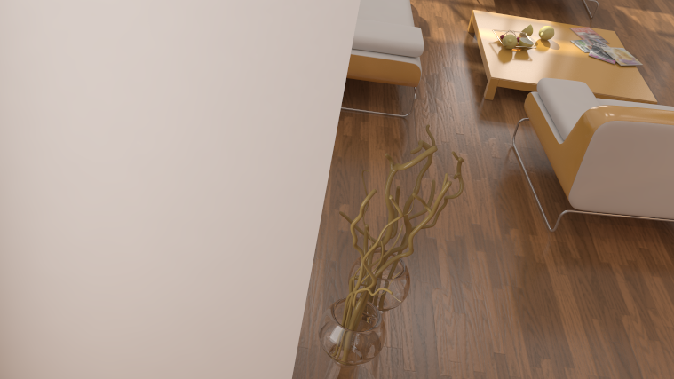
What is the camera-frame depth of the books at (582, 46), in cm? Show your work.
Edges: (570, 41), (591, 48)
True size across the line of sight ≈ 14.5 cm
Apparent size = sqrt((591 - 570)^2 + (48 - 41)^2) = 22 px
Focal length ≈ 790 px
Depth = focal length * true size / apparent size = 790 * 14.5 / 22 = 520.7 cm
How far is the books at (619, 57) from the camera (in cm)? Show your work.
Edges: (601, 47), (641, 63)
True size across the line of sight ≈ 27.7 cm
Apparent size = sqrt((641 - 601)^2 + (63 - 47)^2) = 43 px
Depth = focal length * true size / apparent size = 790 * 27.7 / 43 = 508.9 cm
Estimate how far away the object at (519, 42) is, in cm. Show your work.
Edges: (497, 41), (535, 42)
True size across the line of sight ≈ 24.0 cm
Apparent size = sqrt((535 - 497)^2 + (42 - 41)^2) = 38 px
Depth = focal length * true size / apparent size = 790 * 24.0 / 38 = 498.9 cm
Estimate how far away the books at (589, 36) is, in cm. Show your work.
Edges: (572, 26), (606, 44)
True size across the line of sight ≈ 25.9 cm
Apparent size = sqrt((606 - 572)^2 + (44 - 26)^2) = 38 px
Depth = focal length * true size / apparent size = 790 * 25.9 / 38 = 538.4 cm
